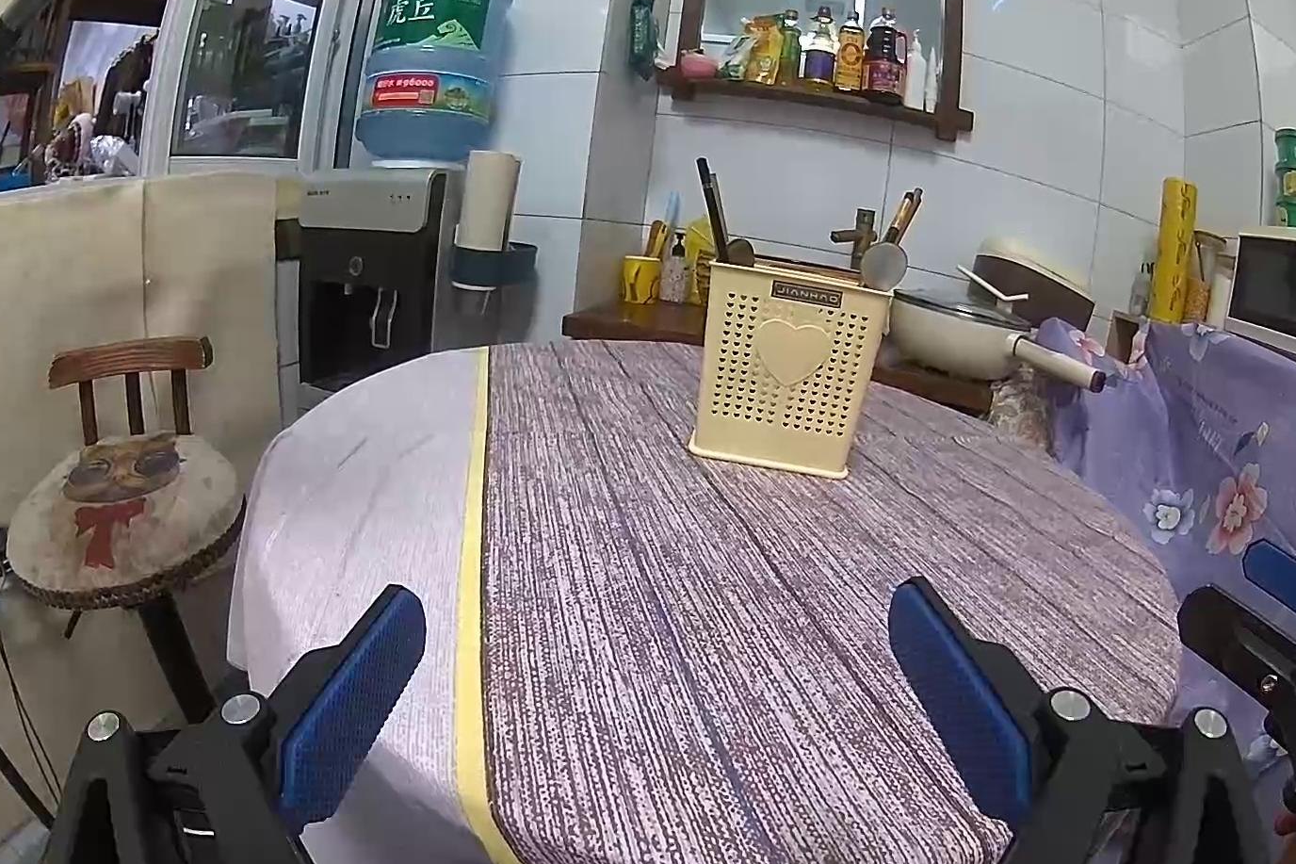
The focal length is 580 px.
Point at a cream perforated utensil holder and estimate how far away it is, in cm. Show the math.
Pixel: (788, 339)
Edge pixels: (703, 355), (868, 382)
Span in the image = √((868 - 703)² + (382 - 355)²) = 167 px
Physical span ≈ 13.1 cm
Depth = focal length × physical span / span in the image = 580 × 13.1 / 167 = 45.5 cm
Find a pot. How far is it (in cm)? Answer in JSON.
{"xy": [966, 339], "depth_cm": 87.2}
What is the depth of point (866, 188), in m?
1.26
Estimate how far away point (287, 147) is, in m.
0.87
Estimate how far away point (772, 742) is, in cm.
19.4
